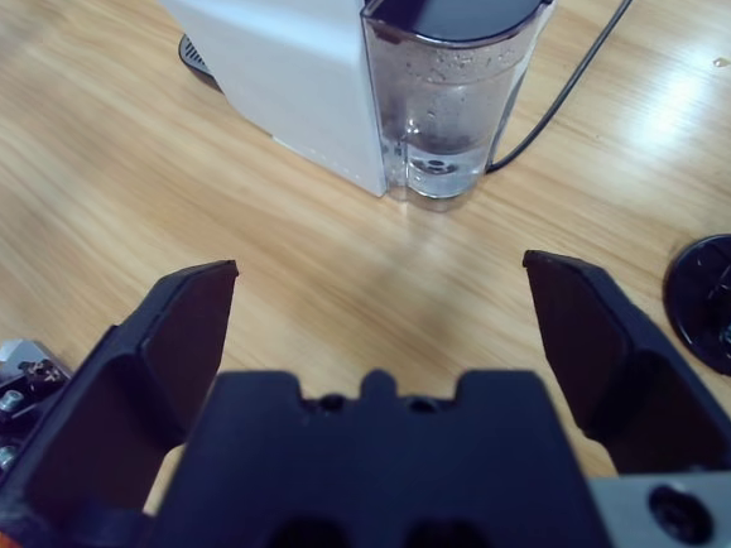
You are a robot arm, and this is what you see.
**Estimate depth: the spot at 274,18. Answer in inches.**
Approx. 8.1 in.

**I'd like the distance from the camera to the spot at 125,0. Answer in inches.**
Approx. 17.8 in.

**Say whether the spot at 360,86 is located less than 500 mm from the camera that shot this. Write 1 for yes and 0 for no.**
1

